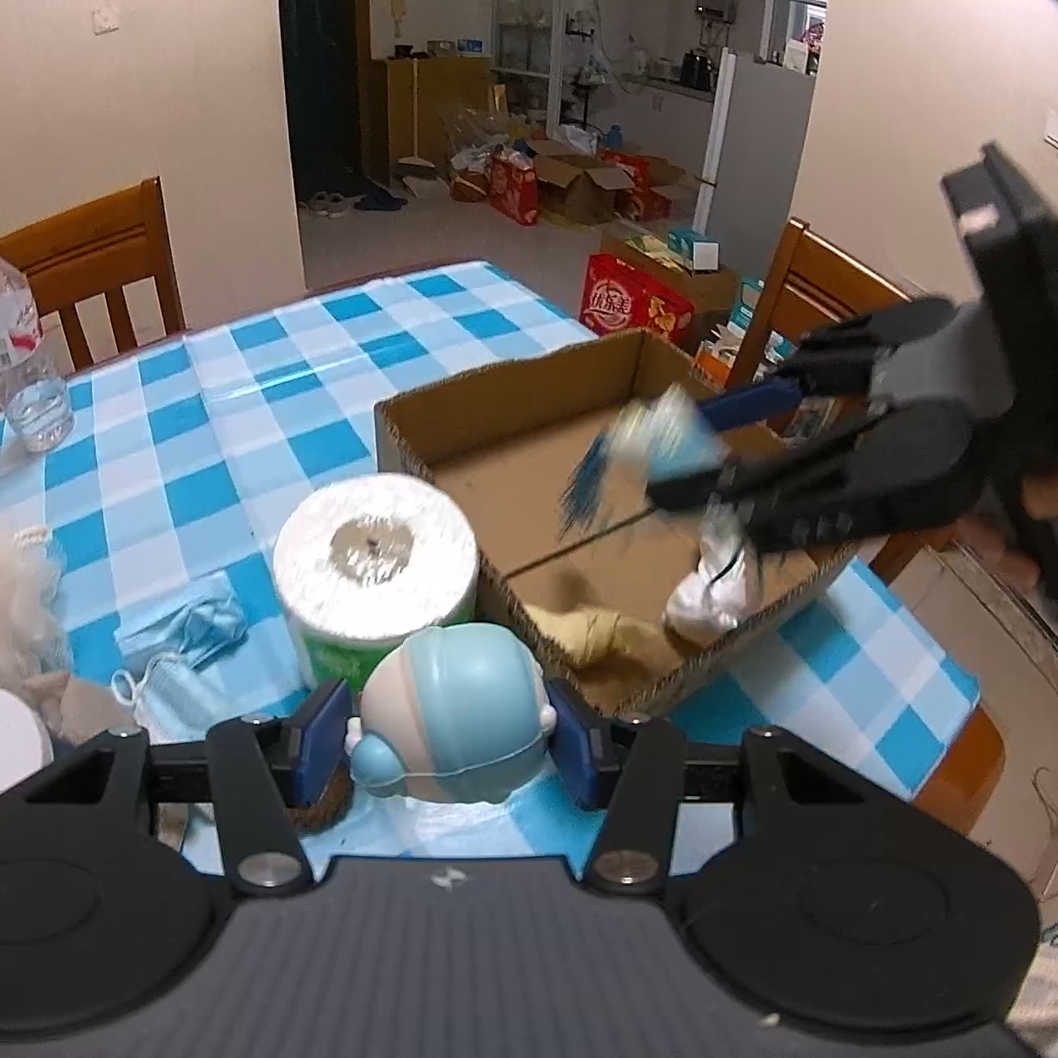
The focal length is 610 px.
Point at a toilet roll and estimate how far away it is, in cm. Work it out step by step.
Location: (375, 560)
Endpoints: (283, 606), (476, 549)
Size in the image = √((476 - 283)² + (606 - 549)²) = 201 px
True size ≈ 9.2 cm
Depth = focal length · true size / size in the image = 610 · 9.2 / 201 = 27.9 cm
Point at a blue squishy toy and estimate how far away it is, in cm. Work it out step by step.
Location: (456, 714)
Endpoints: (360, 712), (554, 712)
Size in the image = 554 - 360 = 194 px
True size ≈ 4.2 cm
Depth = focal length · true size / size in the image = 610 · 4.2 / 194 = 13.2 cm
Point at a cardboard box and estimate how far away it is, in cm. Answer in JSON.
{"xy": [497, 435], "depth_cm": 45.6}
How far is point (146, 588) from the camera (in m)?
0.38
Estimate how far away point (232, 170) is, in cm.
164.0
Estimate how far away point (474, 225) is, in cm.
276.9
